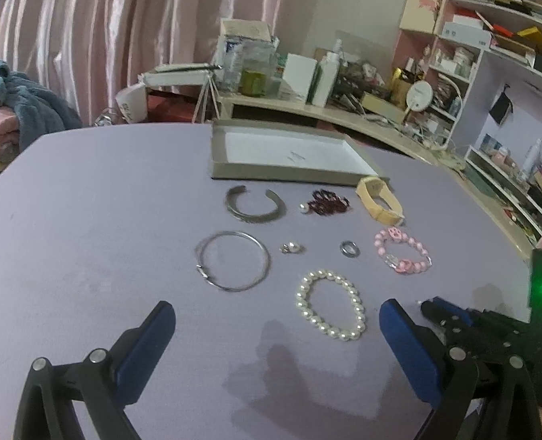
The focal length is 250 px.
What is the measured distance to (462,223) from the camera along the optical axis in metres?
0.40

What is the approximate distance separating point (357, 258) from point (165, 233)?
21.1 centimetres

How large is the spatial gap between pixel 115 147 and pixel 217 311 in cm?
36.1

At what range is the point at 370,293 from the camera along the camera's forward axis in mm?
227

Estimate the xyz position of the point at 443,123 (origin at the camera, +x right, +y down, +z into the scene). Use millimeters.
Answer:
(822, -482, 907)

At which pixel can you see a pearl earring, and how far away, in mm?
(292, 248), 248 mm

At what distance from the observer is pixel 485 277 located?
0.28 metres

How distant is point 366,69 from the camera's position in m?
1.01

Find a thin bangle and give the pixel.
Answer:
(235,289)

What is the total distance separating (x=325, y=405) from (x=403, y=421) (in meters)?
0.07

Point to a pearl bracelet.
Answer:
[301,305]

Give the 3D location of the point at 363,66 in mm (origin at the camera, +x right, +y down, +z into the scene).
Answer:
(452, -781, 999)

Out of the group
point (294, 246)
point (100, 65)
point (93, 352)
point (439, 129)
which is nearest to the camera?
point (93, 352)

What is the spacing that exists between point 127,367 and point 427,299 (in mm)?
291

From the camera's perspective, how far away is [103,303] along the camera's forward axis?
0.540ft

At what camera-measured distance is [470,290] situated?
25.4 cm

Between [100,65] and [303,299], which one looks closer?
[303,299]

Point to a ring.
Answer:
[350,254]

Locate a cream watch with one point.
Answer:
(379, 199)

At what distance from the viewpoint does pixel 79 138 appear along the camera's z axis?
384mm

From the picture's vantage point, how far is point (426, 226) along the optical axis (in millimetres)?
351

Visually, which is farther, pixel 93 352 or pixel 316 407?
pixel 316 407

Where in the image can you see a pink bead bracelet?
(401, 266)
